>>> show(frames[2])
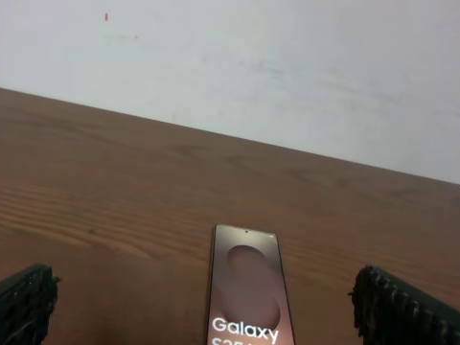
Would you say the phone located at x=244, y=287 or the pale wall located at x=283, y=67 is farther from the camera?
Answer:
The pale wall.
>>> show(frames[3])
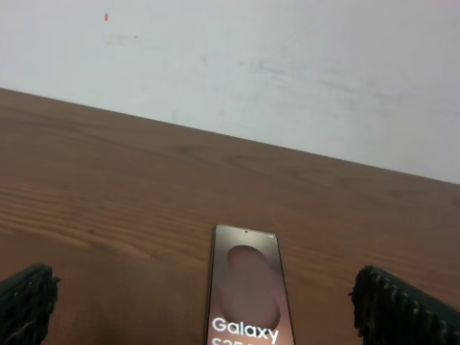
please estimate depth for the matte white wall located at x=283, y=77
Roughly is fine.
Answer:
57 centimeters.
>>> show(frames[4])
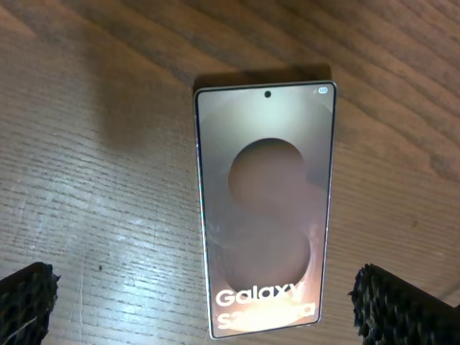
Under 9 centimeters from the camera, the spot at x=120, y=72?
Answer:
No.
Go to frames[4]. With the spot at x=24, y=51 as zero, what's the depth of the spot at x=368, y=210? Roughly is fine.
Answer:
7 centimeters.
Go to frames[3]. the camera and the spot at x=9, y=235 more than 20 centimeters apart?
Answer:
Yes.
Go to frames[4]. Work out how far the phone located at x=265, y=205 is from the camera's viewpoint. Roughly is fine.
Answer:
18 centimeters.
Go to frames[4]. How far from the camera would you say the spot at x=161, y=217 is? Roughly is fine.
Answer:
18 centimeters.
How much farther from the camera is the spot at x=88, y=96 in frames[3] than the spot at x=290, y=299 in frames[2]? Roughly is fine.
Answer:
26 centimeters.
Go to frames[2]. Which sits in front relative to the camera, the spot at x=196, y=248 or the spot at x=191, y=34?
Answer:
The spot at x=196, y=248.
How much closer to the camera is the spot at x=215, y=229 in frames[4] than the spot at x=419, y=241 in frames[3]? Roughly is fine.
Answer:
28 centimeters.
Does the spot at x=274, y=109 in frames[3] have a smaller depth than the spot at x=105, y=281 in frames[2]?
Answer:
No.
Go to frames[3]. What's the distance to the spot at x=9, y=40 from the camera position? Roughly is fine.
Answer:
51 centimeters.
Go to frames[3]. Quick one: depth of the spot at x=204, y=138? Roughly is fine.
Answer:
58 centimeters.
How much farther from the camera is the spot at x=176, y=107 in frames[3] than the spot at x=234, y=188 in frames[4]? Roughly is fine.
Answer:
41 centimeters.
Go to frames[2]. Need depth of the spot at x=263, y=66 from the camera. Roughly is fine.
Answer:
56 centimeters.
